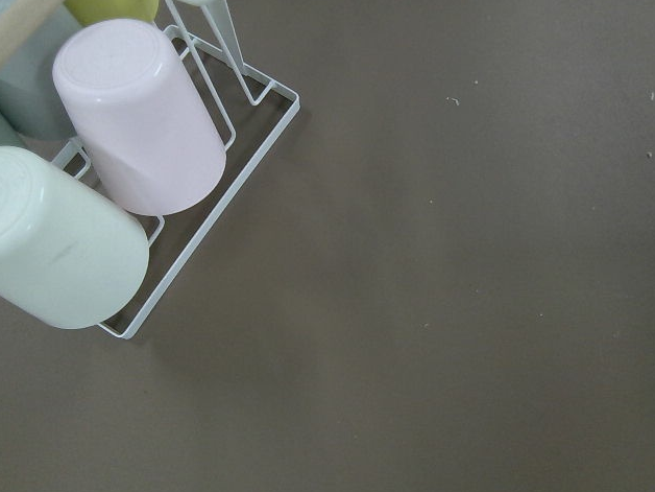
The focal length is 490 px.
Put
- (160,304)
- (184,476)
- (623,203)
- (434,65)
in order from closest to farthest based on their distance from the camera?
(184,476) → (160,304) → (623,203) → (434,65)

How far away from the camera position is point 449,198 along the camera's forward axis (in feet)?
1.224

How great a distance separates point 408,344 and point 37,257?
0.769ft

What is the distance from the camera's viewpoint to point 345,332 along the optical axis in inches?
13.54

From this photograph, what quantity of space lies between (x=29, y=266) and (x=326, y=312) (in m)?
0.193

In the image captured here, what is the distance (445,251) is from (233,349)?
170 millimetres

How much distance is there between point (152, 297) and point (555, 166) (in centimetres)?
32.0

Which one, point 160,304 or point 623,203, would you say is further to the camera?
point 623,203

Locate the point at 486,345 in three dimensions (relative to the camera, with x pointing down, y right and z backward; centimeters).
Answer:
(7.0, 11.2, -34.2)

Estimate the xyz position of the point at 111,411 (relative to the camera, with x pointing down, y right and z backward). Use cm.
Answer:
(11.2, -14.7, -32.8)

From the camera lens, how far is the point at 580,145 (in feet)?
1.269

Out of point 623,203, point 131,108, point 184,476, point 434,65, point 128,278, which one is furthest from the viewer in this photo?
point 434,65

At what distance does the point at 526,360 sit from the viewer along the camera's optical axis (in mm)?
339

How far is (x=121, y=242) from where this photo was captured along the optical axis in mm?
249

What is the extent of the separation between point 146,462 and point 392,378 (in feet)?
0.568

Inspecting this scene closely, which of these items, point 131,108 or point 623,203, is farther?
point 623,203

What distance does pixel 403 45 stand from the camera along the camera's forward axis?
413 millimetres

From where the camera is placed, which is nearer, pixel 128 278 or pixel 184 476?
pixel 128 278

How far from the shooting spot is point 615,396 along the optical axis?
33.2cm

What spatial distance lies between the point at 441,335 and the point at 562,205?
14.0 centimetres

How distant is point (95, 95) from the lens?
216 mm

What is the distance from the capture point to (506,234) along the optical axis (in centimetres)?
36.5

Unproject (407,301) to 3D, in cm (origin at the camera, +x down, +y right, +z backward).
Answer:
(4.0, 5.8, -35.1)
